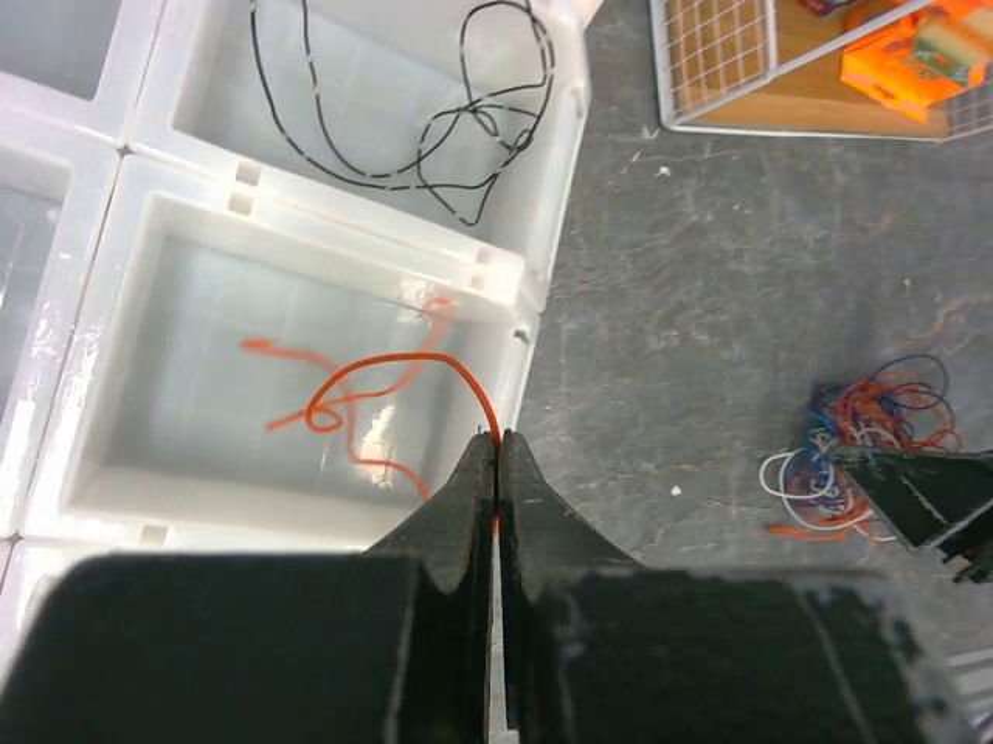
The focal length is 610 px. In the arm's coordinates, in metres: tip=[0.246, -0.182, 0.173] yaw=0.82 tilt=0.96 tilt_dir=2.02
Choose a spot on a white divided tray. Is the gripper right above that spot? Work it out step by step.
White divided tray: at (160, 456)
Going straight down, the gripper lands at: (347, 414)
Gap right in the image ≈ -0.079 m
Gap up in the image ≈ -0.015 m
Image right, in the arm's axes = (cos(yaw), sin(yaw)) = (cos(0.82), sin(0.82)) = (0.682, 0.731)
Image up, in the arm's axes = (-sin(yaw), cos(yaw)) = (-0.731, 0.682)
Move = gap right · image right + gap up · image up = -0.079 · (0.682, 0.731) + (-0.015) · (-0.731, 0.682) = (-0.043, -0.068) m
New position = tip + move = (0.246, -0.182) + (-0.043, -0.068) = (0.203, -0.250) m
Length of the move = √((-0.043)² + (-0.068)²) = 0.080 m
Lined up (within 0.02 m)? 0.080 ≥ 0.02, so no
